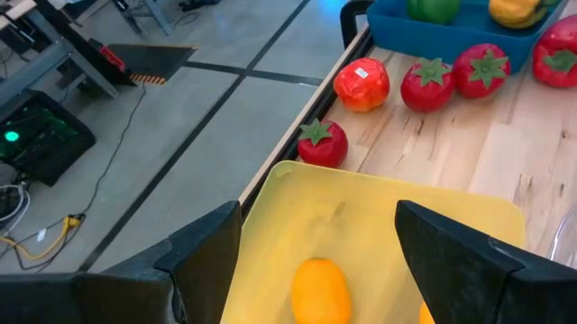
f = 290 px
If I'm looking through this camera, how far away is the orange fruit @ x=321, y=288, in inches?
approx. 10.8 in
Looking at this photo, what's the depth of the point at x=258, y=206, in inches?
approx. 13.7 in
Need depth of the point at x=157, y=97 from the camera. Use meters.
approx. 2.320 m
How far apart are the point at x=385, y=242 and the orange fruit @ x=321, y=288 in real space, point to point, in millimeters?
approx. 102 mm
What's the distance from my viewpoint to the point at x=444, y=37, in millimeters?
approx. 431 mm
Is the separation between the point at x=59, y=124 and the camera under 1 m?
no
